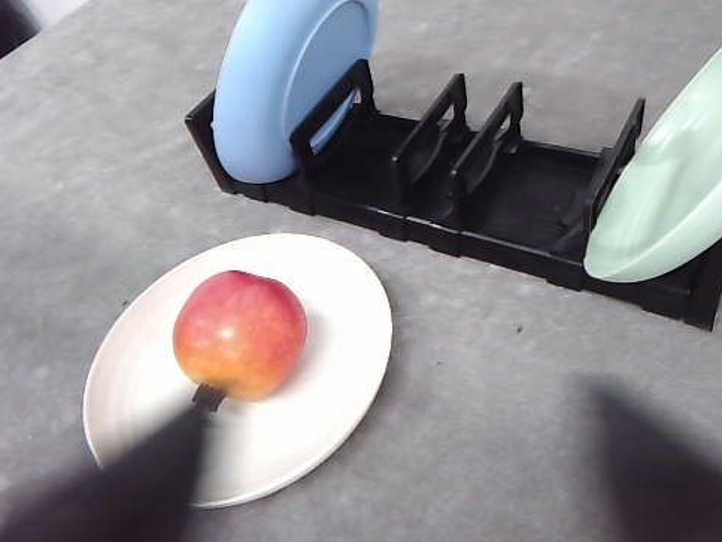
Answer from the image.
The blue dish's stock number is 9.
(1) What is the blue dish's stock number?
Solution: 9
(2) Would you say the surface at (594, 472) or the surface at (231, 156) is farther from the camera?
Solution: the surface at (231, 156)
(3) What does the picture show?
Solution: It shows a red and yellow fruit on a white plate, near a black rack holding a blue dish and a pale green dish.
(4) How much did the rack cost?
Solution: Can't tell from the photo.
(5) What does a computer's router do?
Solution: A router passes data between networks, such as a home network and the internet.
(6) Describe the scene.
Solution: A red and yellow fruit, which looks like an apple or peach, sits on a white plate on a grey surface. Behind it is a black rack holding a blue dish on the left and a pale green dish on the right. Blurry dark gripper fingers show at the bottom of the view.
